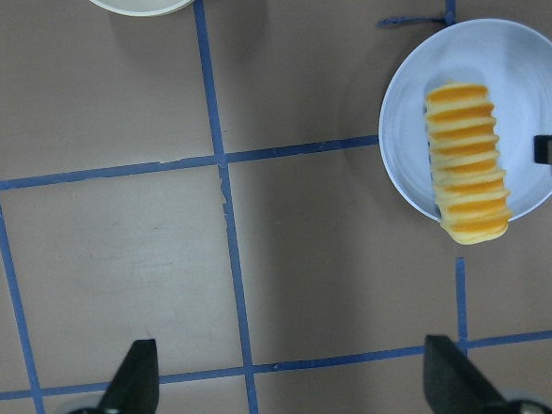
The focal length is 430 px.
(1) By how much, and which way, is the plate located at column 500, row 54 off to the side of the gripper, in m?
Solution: right by 0.229m
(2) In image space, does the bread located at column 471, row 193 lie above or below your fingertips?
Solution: above
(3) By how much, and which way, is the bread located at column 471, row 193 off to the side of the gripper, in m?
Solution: right by 0.191m
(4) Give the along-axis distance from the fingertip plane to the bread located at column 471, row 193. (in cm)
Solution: ~25.0cm
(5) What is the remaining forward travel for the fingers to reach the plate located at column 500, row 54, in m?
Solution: ~0.281m
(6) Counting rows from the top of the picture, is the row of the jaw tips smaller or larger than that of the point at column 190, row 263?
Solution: larger
